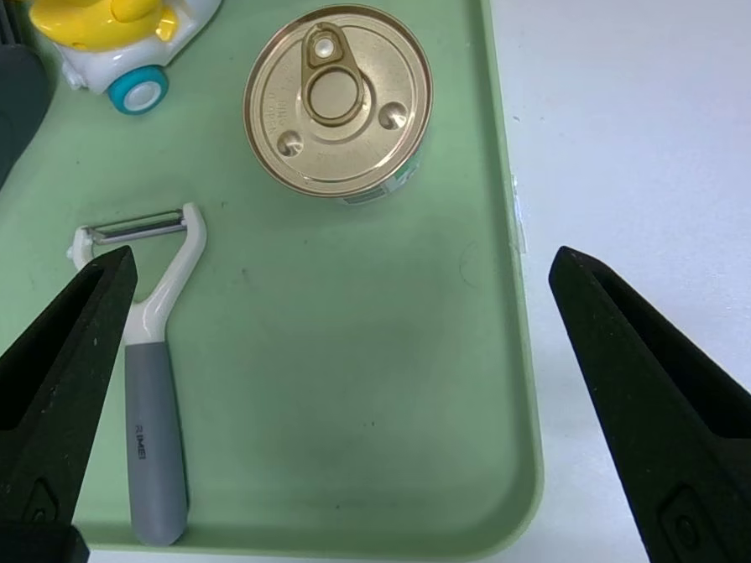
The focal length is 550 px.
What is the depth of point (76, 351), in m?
0.09
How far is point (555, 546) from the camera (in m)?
0.20
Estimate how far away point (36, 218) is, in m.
0.27
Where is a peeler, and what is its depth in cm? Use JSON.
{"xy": [153, 430], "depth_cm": 23.0}
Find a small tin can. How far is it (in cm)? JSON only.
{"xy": [340, 78], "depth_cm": 18.7}
